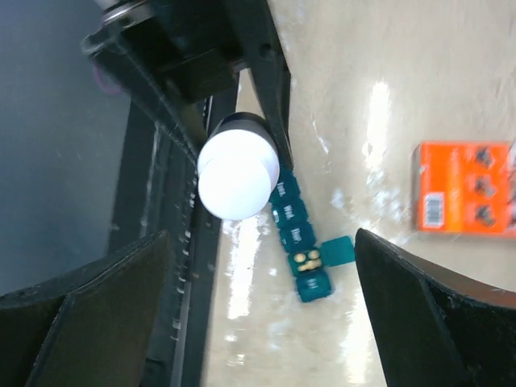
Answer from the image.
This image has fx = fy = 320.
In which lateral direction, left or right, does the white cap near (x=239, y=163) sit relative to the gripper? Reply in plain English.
Easy: left.

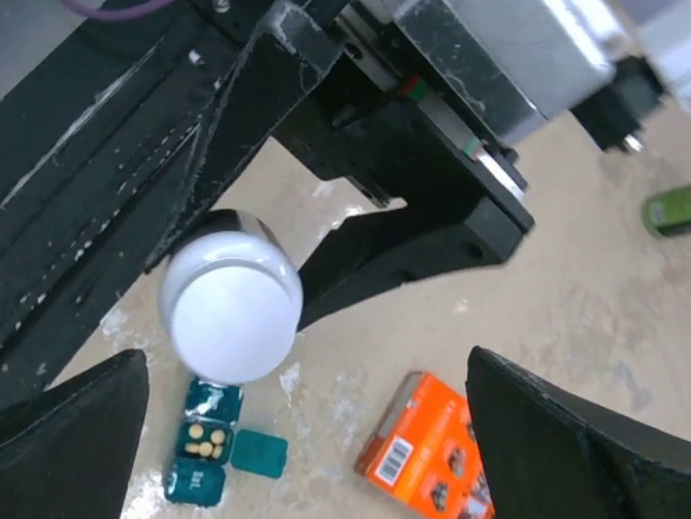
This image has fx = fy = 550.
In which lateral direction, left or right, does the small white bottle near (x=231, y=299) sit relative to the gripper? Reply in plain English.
Easy: left.

